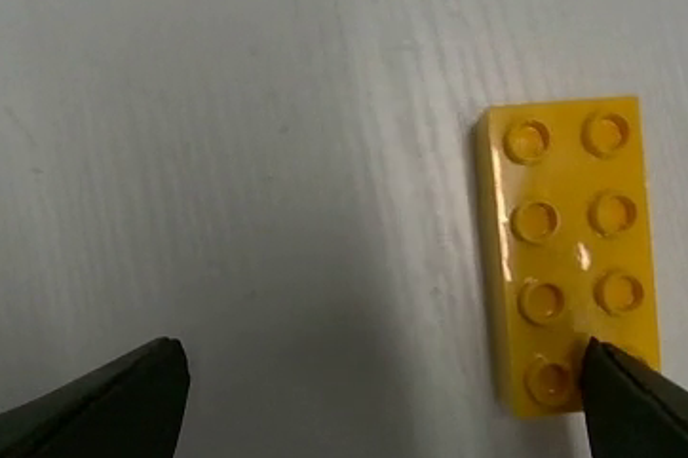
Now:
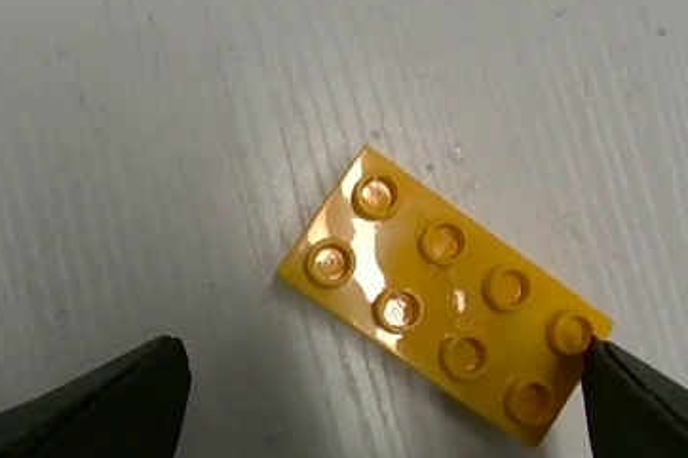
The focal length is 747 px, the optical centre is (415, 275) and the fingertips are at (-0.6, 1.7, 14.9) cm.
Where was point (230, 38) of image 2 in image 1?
[411, 36]
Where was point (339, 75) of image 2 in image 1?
[514, 73]
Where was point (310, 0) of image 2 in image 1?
out of view
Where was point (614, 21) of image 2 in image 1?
out of view
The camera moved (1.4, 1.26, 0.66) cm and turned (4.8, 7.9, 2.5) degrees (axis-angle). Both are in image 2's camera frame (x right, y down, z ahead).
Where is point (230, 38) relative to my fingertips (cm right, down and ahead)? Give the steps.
In image 1: (411, 36)
Lens distortion: small
Corrected for the turn = (411, 36) rotated by (-4.8, -7.9, -2.5) degrees = (300, 104)
Parallax in x = 300 - 230 = 70 px
Pixels from centre = 300 - 415 = -115 px
Depth = (focal length * move right - pixels from centre * move ahead) / parallax = (747 * 1.4 - (-115) * 0.66) / 70 = (1045.8 - (-75.9)) / 70 = 1121.7 / 70 = 16.0 cm
Right of the camera = (x - centre x) * depth / focal length = (230 - 415) * 16.0 / 747 = -4.0 cm
Down from the camera = (y - centre y) * depth / focal length = (38 - 275) * 16.0 / 747 = -5.1 cm
From the fingertips = (right, down, depth) - fingertips = (-4.0, -5.1, 16.0) - (-0.6, 1.7, 14.9) = (-3.4, -6.8, 1.1) cm
If I closed now, would that point be between the fingertips? no
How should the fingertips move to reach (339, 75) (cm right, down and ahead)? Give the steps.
In image 1: (514, 73)
Lens distortion: small
Corrected for the turn = (514, 73) rotated by (-4.8, -7.9, -2.5) degrees = (402, 138)
Parallax in x = 402 - 339 = 63 px
Pixels from centre = 402 - 415 = -13 px
Depth = (focal length * move right - pixels from centre * move ahead) / parallax = (747 * 1.4 - (-13) * 0.66) / 63 = (1045.8 - (-8.58)) / 63 = 1054.38 / 63 = 16.7 cm
Right of the camera = (x - centre x) * depth / focal length = (339 - 415) * 16.7 / 747 = -1.7 cm
Down from the camera = (y - centre y) * depth / focal length = (75 - 275) * 16.7 / 747 = -4.5 cm
From the fingertips = (right, down, depth) - fingertips = (-1.7, -4.5, 16.7) - (-0.6, 1.7, 14.9) = (-1.1, -6.2, 1.8) cm
If I closed now, would that point be between the fingertips? no
